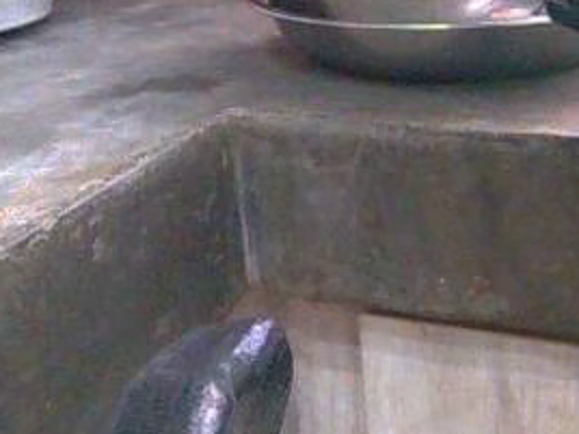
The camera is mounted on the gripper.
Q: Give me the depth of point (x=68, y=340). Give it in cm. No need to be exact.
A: Roughly 26 centimetres from the viewpoint.
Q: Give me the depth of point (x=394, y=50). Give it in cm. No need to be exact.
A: Roughly 33 centimetres from the viewpoint.
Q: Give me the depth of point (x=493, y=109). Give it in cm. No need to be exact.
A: Roughly 31 centimetres from the viewpoint.
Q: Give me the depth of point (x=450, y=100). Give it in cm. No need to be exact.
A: Roughly 32 centimetres from the viewpoint.
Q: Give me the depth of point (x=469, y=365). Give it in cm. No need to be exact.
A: Roughly 34 centimetres from the viewpoint.
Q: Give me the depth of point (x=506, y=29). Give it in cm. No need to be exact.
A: Roughly 31 centimetres from the viewpoint.
